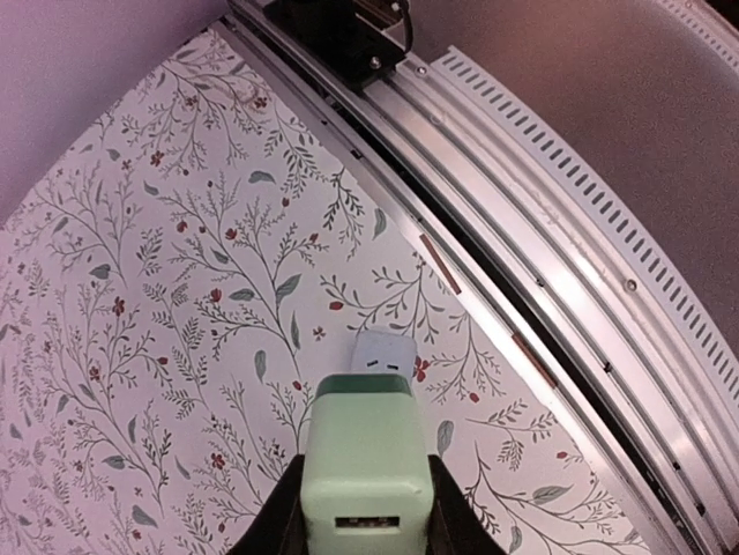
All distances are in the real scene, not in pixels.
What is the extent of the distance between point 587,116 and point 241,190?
1.109ft

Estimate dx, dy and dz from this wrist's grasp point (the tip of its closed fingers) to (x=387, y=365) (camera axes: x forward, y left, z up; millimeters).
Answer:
(174, -14, -12)

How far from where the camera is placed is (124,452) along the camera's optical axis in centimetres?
30.1

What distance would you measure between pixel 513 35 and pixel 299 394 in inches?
16.31

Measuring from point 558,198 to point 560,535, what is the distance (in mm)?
281

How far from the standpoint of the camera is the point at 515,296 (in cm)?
31.2

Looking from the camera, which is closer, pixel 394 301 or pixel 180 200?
pixel 394 301

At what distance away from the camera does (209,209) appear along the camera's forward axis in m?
0.35

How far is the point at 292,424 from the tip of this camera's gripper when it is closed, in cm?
21.8

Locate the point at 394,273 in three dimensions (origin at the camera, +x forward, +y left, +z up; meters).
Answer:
(0.310, -0.022, -0.002)

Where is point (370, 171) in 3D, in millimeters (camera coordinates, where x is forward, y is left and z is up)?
(354, -3, 91)

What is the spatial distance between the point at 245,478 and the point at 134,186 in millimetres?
315

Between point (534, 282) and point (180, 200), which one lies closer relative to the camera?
point (534, 282)

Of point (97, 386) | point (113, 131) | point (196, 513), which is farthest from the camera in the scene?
point (113, 131)

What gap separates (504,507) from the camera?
25.4cm

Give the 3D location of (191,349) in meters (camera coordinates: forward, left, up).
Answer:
(0.317, 0.153, -0.068)

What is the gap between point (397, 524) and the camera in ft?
0.22

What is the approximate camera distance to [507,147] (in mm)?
322

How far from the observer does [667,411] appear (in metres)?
0.25

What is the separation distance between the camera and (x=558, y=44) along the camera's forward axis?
0.34 m

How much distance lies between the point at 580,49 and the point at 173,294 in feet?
1.60

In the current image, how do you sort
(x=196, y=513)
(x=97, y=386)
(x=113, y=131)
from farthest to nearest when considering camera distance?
1. (x=113, y=131)
2. (x=97, y=386)
3. (x=196, y=513)

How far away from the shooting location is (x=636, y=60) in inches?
12.99

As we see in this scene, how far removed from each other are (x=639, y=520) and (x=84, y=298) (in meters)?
0.57

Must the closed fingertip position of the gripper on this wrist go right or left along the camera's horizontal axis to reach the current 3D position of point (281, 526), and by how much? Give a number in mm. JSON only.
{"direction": "left", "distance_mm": 16}

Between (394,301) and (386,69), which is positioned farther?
(386,69)

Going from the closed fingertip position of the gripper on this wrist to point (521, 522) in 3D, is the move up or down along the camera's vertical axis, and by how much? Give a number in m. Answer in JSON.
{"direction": "down", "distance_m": 0.142}
